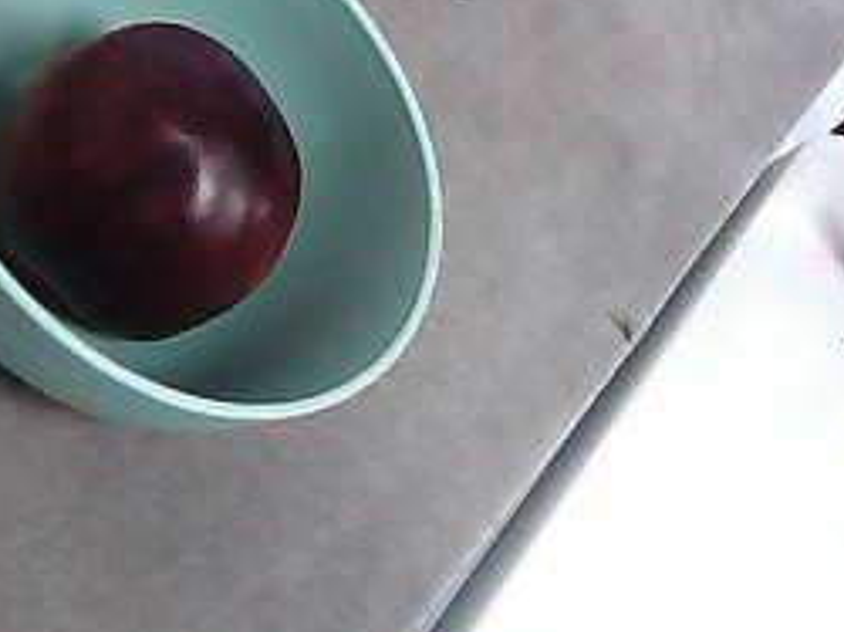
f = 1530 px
(1) The plum narrower than 13 cm?
Solution: Yes
(2) Going from the bowl @ (x=379, y=285) to the plum @ (x=146, y=180), what are the camera-frame left/right, up/down and forward/back distances? [cm]
Solution: left 4.5, up 1.5, back 3.7
